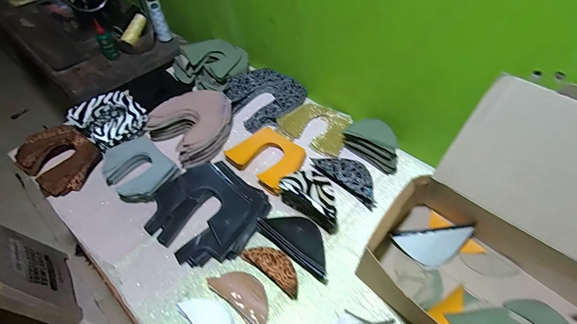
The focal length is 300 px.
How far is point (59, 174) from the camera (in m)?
0.66
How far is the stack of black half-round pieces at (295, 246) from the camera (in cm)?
54.5
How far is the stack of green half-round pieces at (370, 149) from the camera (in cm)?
66.6
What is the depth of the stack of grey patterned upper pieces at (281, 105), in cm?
79.0
